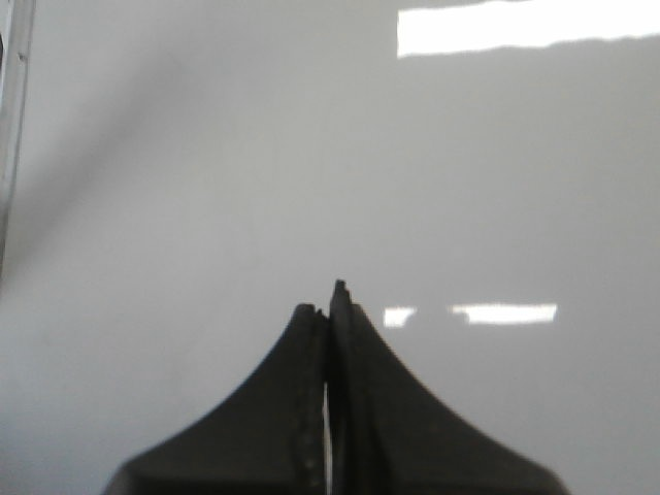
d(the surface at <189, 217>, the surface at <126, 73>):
5.7 in
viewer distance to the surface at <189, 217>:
16.2 in
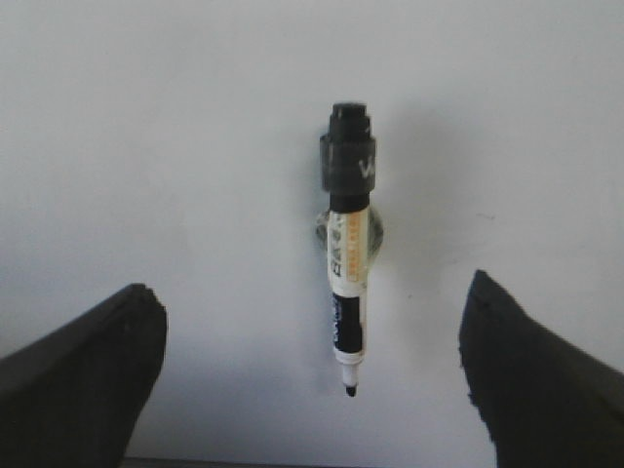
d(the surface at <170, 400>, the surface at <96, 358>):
8.1 in
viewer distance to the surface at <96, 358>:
3.3 in
